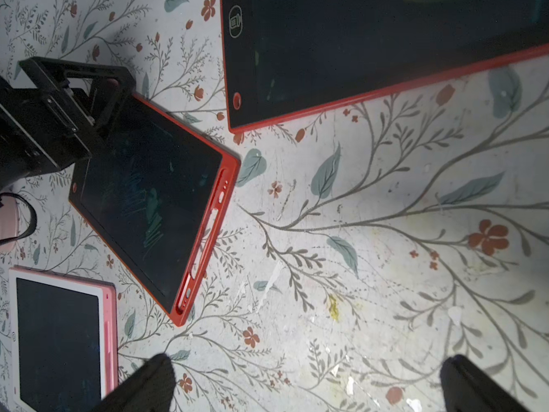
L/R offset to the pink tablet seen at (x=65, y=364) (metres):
left: 0.296
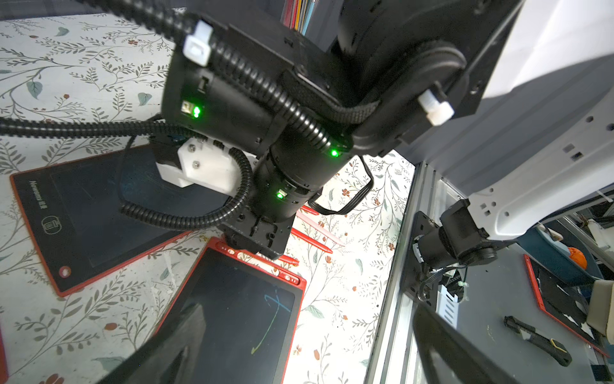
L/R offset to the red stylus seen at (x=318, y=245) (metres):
right: 0.019
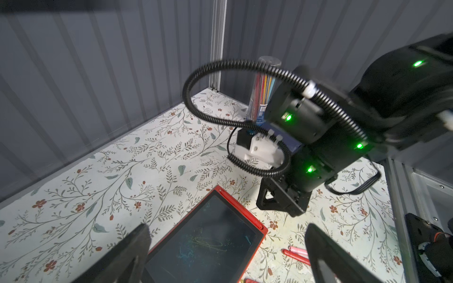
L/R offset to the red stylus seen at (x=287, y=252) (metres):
right: 0.116
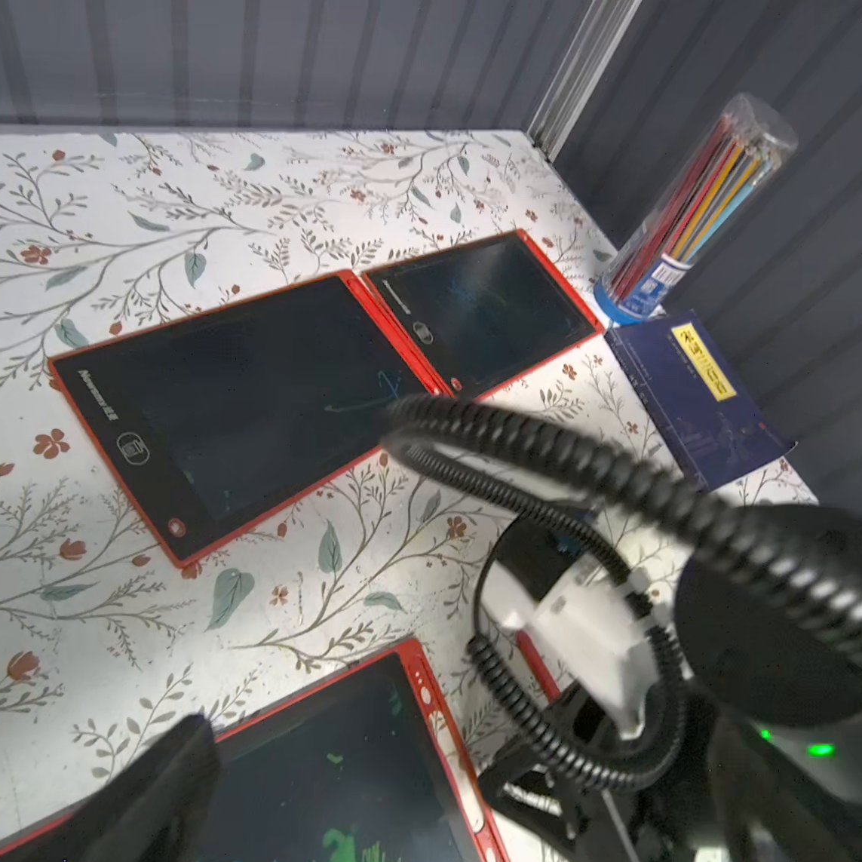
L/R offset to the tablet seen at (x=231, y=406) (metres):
left: 0.146
